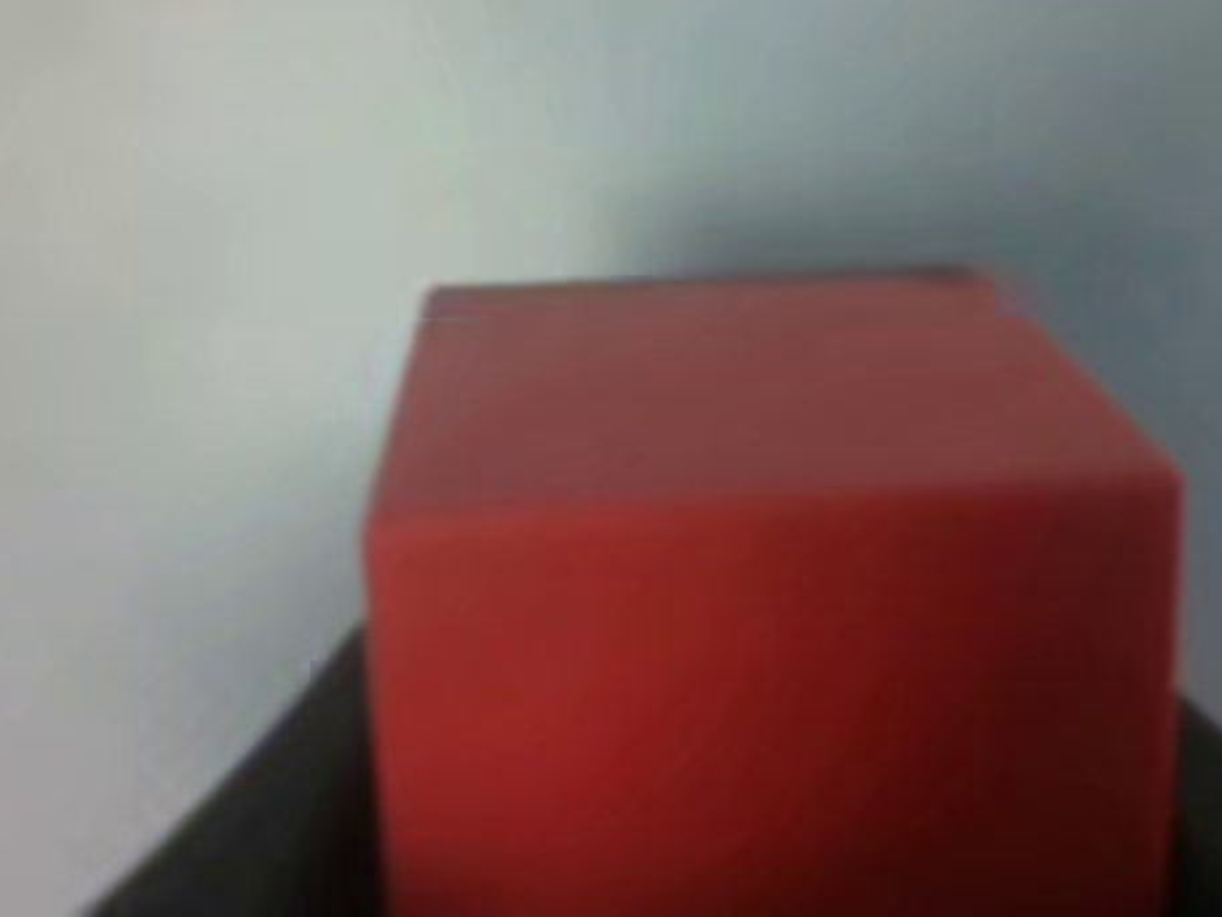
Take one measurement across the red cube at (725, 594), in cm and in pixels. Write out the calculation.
Real size ≈ 4.8 cm
Endpoints: (370, 594), (1175, 594)
Apparent size = 1175 - 370 = 805 px
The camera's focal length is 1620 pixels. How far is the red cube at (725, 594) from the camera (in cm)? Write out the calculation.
Depth = focal length × real size / apparent size = 1620 × 4.8 / 805 = 9.7 cm
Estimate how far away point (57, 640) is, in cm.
18.0
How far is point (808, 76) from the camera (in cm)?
17.3
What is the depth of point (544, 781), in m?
0.098
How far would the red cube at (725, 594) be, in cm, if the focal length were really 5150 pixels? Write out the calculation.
Depth = focal length × real size / apparent size = 5150 × 4.8 / 805 = 30.7 cm
